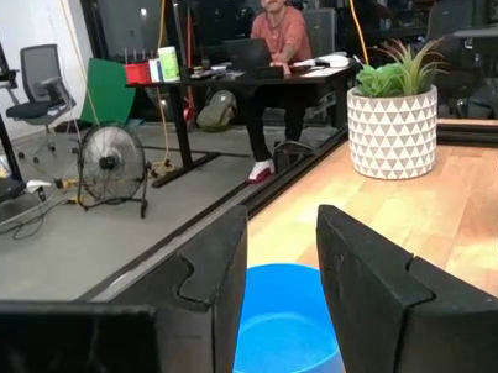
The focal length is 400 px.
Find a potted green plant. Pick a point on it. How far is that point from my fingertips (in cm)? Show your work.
Where the fingertips would meet: pixel (285, 225), depth ≈ 11.0 cm
Potted green plant: pixel (391, 100), depth ≈ 56.5 cm
Forward = object depth − fingertip depth = 56.5 − 11.0 = 45.5 cm
Right of the fingertips ≈ 19.2 cm
Down from the fingertips ≈ -9.7 cm
Total distance = √(forward² + right² + down²) = √(45.5² + 19.2² + (-9.7)²) = 50.3 cm
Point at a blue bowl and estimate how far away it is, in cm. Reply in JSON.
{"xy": [287, 343], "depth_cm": 32.8}
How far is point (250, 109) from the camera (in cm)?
245.3
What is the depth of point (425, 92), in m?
0.597
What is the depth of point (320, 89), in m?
2.122
